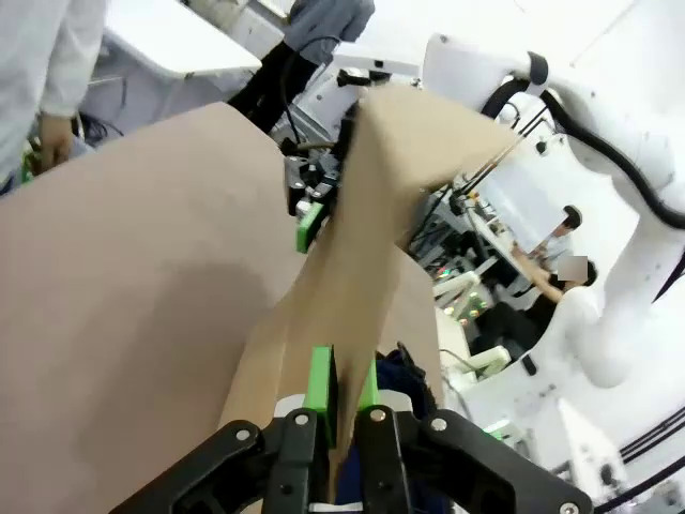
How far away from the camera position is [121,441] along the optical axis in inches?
8.80

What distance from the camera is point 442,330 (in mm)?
1168

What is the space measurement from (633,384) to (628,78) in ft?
9.754

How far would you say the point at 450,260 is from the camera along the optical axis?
2.626m

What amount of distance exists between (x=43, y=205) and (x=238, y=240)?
24.2 centimetres

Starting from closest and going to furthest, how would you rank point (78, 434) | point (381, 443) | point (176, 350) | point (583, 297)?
1. point (381, 443)
2. point (78, 434)
3. point (176, 350)
4. point (583, 297)

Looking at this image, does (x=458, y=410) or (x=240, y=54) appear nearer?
(x=458, y=410)

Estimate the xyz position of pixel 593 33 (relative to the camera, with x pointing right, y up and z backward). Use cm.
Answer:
(243.7, 226.1, -277.9)

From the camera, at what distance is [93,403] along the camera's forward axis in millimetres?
226

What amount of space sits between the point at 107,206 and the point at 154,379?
7.64 inches

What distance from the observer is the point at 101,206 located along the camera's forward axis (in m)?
0.342

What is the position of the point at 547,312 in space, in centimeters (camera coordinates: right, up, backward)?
(147.8, -36.0, -257.5)

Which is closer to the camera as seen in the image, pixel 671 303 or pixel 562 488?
pixel 562 488

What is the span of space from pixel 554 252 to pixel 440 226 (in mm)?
1080

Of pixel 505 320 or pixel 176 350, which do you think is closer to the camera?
pixel 176 350

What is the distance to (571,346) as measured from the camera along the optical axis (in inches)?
27.05

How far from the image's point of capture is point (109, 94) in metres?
1.753

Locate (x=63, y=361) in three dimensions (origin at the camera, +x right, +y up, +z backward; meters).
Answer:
(-0.209, -0.073, -0.227)

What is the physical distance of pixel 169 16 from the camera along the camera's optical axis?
848 millimetres

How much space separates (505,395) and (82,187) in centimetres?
81.8

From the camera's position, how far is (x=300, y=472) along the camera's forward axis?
8.3 cm

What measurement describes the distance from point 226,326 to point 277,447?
0.291 m

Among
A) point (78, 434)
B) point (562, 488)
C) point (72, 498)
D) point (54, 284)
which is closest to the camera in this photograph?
point (562, 488)
